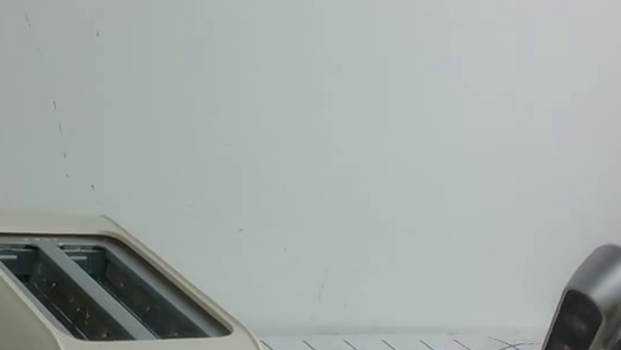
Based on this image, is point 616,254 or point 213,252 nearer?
point 616,254

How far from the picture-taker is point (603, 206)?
46.04 inches

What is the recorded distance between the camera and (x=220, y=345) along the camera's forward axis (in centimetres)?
48.7

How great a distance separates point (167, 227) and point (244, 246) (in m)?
0.084

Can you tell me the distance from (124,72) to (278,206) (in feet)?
0.668

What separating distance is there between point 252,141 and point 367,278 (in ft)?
0.697

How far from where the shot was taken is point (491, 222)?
110.5 centimetres

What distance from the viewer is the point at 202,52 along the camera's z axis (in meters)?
0.863

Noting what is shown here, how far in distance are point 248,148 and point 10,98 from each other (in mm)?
219

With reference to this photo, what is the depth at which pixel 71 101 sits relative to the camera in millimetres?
814

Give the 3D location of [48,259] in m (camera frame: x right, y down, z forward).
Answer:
(-0.146, 0.047, 0.566)

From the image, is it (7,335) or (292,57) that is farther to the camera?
(292,57)

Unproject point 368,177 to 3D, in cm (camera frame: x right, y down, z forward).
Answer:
(5.6, 0.3, 99.7)

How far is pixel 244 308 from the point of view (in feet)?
3.170

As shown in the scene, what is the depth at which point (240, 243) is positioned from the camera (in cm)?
94.0

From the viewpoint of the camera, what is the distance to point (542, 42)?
3.473 feet

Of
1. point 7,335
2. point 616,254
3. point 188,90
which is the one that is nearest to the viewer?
point 616,254

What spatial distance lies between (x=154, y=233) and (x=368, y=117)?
0.232 m

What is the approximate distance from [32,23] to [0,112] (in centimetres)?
7.2

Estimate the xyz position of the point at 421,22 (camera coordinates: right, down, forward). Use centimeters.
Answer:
(10.2, -14.0, 97.2)

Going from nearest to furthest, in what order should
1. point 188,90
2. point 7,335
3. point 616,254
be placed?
point 616,254 → point 7,335 → point 188,90

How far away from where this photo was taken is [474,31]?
3.306ft
